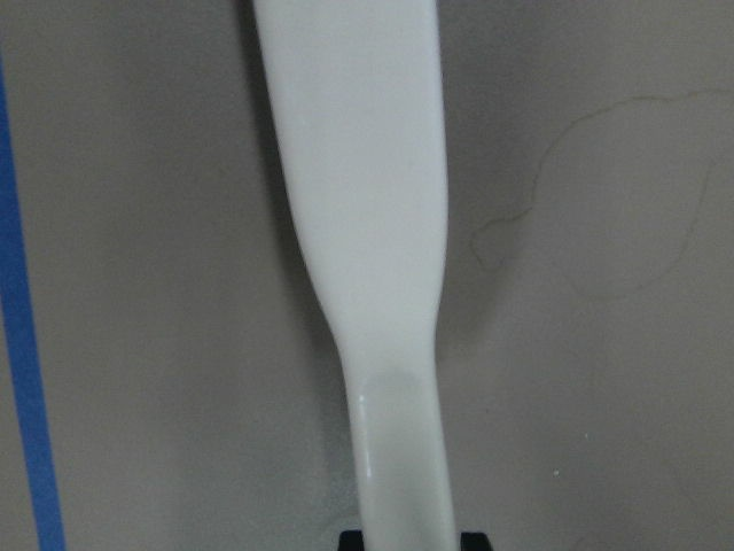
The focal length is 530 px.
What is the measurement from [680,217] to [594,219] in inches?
1.23

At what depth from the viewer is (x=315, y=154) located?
0.144m

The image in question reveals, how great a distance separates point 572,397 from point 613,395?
0.016 m

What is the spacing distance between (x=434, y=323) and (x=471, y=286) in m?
0.037

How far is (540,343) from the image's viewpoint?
196 mm

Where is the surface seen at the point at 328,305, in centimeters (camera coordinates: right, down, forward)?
(-1.2, 0.9, 15.5)

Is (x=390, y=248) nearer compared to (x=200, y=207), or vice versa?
(x=390, y=248)

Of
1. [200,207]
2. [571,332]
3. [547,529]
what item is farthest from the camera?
[547,529]

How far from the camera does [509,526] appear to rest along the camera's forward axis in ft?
0.716

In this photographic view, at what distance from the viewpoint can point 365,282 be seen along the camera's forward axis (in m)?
0.151

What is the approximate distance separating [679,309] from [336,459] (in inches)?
5.52

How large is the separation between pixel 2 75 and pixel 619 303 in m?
0.217

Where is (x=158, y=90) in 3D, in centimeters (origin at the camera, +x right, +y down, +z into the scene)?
(-6.5, -5.7, 16.3)

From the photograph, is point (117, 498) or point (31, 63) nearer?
point (31, 63)

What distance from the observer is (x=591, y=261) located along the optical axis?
18.8 cm

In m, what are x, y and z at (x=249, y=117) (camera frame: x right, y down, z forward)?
(-0.038, -0.049, 0.167)

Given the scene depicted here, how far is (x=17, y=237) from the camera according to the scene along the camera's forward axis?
173mm

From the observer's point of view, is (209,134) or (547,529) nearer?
(209,134)

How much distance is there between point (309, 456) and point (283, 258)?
0.079 meters

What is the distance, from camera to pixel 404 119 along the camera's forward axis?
0.141m

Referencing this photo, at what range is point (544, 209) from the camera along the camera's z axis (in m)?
0.182

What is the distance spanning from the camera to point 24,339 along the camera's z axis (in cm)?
18.3

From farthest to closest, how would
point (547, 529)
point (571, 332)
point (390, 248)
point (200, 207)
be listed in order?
point (547, 529) > point (571, 332) > point (200, 207) > point (390, 248)
